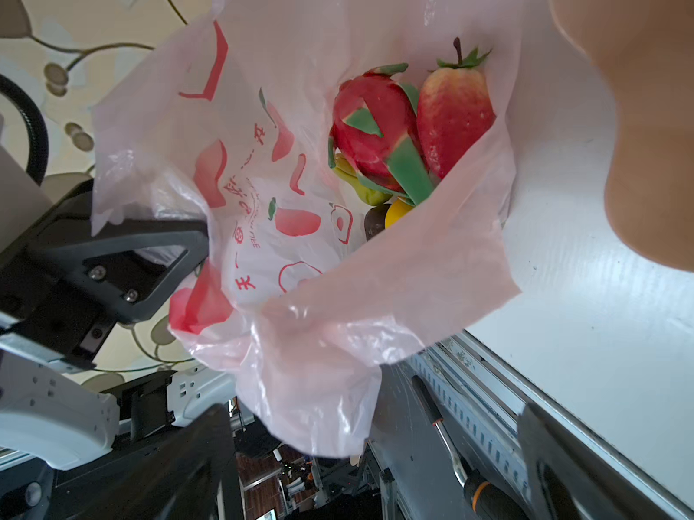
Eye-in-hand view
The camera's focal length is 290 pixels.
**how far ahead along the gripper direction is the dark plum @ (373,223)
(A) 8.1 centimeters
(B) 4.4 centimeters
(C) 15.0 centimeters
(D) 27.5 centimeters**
D

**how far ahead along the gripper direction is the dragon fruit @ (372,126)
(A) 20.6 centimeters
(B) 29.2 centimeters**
A

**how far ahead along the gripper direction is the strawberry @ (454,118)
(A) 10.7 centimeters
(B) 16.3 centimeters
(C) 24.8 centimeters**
B

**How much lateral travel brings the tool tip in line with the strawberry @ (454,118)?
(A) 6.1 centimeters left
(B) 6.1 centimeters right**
B

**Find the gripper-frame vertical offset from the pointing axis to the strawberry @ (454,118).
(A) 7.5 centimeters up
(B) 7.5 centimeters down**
A

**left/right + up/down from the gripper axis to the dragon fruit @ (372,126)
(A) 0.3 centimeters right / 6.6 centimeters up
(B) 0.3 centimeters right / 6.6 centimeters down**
A

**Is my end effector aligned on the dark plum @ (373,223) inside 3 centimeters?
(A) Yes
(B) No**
B

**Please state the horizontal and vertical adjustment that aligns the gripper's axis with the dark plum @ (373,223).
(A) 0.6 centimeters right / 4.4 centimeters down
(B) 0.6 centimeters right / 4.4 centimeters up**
A

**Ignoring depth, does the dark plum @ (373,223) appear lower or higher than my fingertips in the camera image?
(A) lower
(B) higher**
B

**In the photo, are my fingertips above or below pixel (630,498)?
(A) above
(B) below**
A

